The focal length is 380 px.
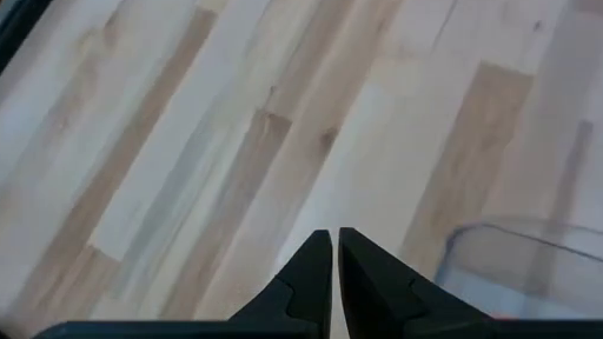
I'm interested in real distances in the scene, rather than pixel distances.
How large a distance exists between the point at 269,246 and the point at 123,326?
0.967ft

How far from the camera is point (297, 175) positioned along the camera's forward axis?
339mm

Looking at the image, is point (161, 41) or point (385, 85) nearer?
point (385, 85)

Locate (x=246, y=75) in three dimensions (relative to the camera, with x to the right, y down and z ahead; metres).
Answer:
(-0.055, -0.093, 0.381)

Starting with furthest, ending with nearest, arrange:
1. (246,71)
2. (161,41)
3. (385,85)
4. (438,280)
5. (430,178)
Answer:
(161,41), (246,71), (385,85), (430,178), (438,280)

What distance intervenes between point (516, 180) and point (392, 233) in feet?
0.350

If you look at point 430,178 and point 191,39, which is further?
point 191,39

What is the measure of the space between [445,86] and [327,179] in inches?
5.24

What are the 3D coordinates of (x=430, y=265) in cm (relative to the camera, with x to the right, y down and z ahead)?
(10.1, 7.5, 29.6)

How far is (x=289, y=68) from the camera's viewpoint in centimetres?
37.5

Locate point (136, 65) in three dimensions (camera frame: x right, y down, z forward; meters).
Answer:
(-0.180, -0.113, 0.412)

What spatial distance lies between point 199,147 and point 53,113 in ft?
0.605

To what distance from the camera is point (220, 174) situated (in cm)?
35.3

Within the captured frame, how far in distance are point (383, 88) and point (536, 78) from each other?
5.04 inches

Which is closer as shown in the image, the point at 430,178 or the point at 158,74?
the point at 430,178

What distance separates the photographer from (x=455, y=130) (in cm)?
32.6

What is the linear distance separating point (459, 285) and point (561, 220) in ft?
0.300

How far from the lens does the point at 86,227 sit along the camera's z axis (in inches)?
14.26

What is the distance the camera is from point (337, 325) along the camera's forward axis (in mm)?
296

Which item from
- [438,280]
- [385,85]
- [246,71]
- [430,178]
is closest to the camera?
[438,280]

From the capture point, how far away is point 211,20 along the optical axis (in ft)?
1.350

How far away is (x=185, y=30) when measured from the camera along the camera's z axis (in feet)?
1.359

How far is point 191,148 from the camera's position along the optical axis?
0.368 meters
